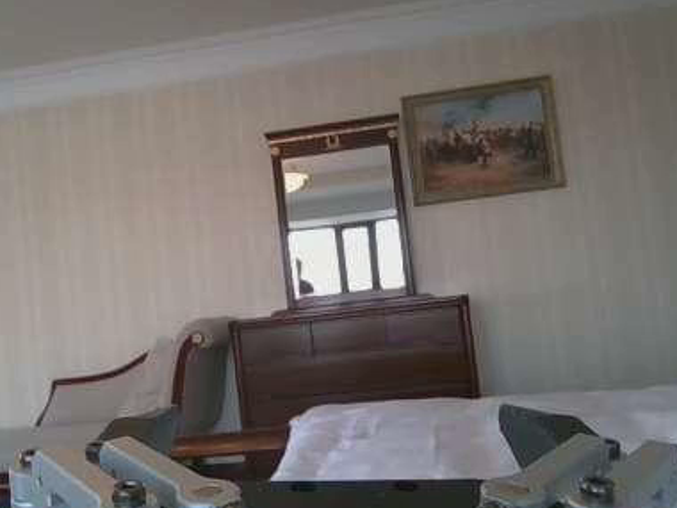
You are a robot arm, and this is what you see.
Would you mind estimating how wide the framed painting is (meters)? Tell me briefly.
The breadth of the framed painting is about 0.77 metres.

